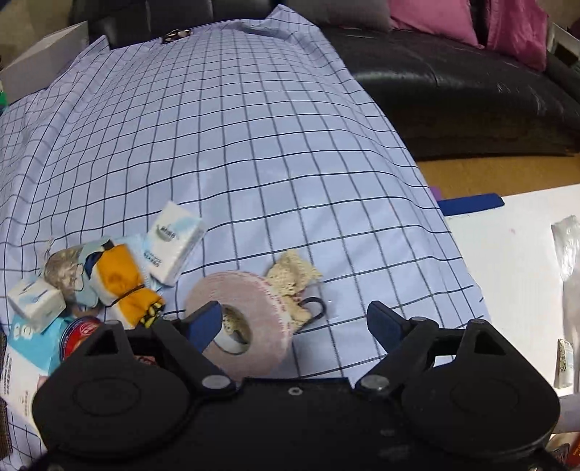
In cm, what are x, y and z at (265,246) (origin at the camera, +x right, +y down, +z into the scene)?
(-2.8, 0.6, 25.4)

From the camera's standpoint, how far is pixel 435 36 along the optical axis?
690 mm

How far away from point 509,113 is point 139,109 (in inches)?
39.58

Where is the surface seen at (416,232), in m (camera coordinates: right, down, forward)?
(0.127, -0.008, 0.264)

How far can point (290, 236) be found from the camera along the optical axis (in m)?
0.257

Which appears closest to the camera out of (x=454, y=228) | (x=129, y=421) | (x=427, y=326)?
(x=129, y=421)

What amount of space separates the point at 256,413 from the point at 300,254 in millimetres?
199

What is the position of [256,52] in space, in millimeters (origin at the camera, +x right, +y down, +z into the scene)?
(-84, -404, 476)

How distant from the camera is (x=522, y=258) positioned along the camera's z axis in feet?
1.084

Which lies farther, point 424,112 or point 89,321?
point 424,112

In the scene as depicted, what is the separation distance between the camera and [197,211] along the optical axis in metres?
0.273

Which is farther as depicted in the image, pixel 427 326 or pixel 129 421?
pixel 427 326

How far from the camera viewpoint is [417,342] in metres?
0.079

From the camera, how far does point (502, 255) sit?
33.3 centimetres

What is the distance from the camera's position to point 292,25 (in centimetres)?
59.9

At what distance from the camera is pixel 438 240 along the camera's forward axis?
29.2 cm

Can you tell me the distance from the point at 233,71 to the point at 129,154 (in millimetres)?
244

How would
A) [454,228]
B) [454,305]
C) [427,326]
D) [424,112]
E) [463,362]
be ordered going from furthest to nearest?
1. [424,112]
2. [454,228]
3. [454,305]
4. [427,326]
5. [463,362]

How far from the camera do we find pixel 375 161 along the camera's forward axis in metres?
0.315

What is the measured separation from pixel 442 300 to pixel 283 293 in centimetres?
15.2

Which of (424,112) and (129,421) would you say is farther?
(424,112)

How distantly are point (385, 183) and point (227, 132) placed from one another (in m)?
0.208

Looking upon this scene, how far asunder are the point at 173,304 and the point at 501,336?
0.253 metres
